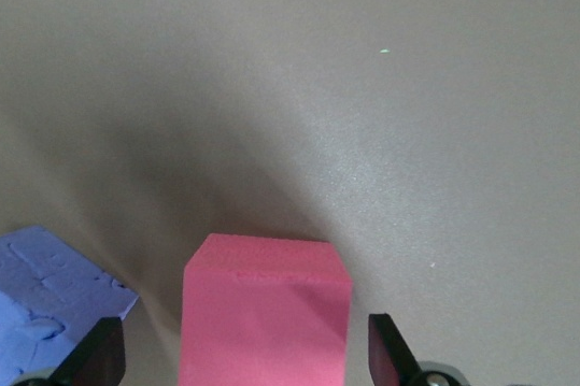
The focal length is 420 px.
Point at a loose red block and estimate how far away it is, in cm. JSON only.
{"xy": [262, 340], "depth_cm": 14.7}
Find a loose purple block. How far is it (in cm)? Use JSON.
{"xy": [4, 318], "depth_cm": 14.9}
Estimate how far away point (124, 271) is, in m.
0.203
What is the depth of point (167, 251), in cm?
20.2
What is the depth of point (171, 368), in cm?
20.4
